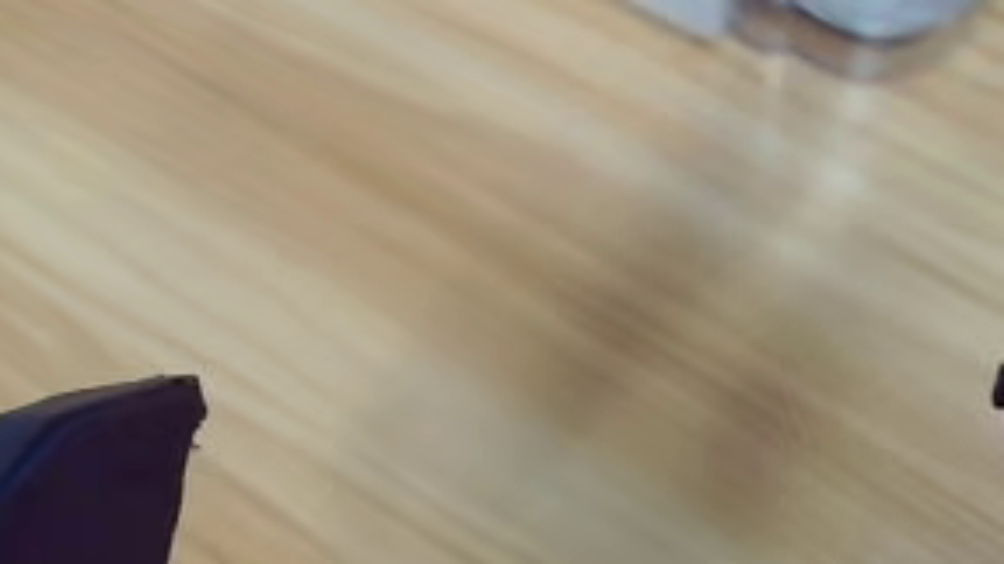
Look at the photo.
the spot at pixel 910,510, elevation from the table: 0 cm.
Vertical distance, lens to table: 31 cm.
